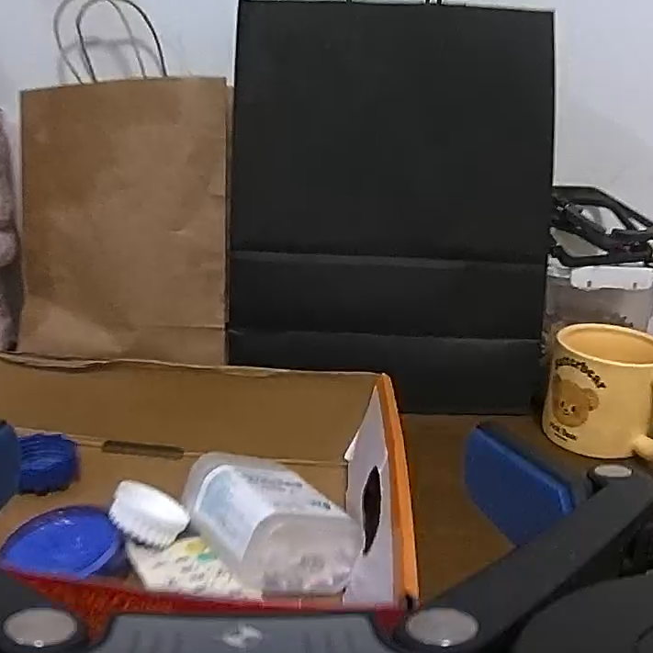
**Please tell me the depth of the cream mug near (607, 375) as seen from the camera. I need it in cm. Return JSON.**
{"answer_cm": 43.6}

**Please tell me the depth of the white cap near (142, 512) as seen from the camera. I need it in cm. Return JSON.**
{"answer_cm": 33.7}

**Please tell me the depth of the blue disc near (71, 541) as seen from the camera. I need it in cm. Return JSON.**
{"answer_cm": 31.9}

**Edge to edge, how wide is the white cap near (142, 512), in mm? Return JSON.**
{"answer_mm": 39}

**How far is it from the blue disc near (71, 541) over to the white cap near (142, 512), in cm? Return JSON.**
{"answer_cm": 4.1}

